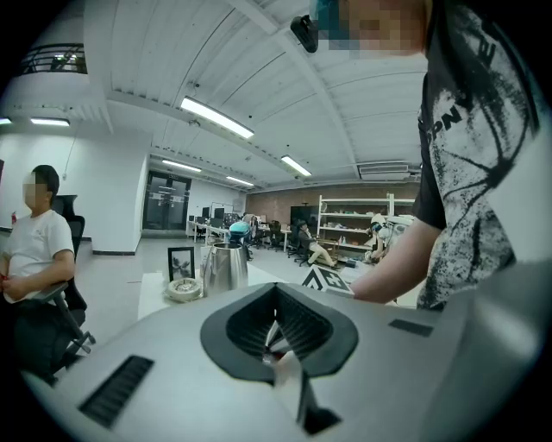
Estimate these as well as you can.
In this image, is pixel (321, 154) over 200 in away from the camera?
no
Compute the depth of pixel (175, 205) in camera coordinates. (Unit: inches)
It's roughly 184.9 in from the lens.
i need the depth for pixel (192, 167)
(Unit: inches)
About 133.7 in from the camera.
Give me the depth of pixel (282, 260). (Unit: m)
3.552 m, roughly.
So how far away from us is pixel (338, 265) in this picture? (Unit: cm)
It's roughly 320.4 cm from the lens.
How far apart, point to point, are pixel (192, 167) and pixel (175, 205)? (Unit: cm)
234.7 cm or so.
